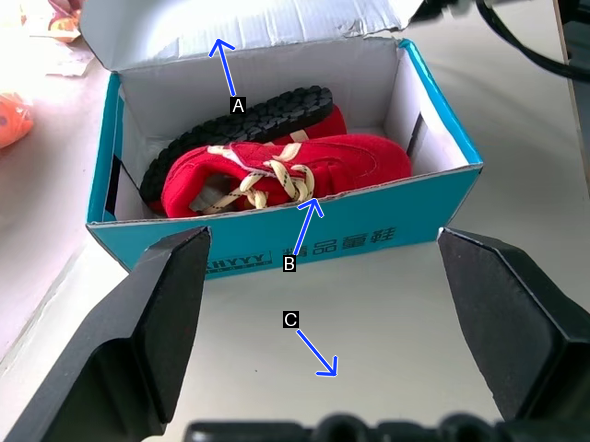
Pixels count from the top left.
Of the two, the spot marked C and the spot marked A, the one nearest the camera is the spot marked C.
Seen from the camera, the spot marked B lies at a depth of 18.8 cm.
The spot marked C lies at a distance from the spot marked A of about 23.4 cm.
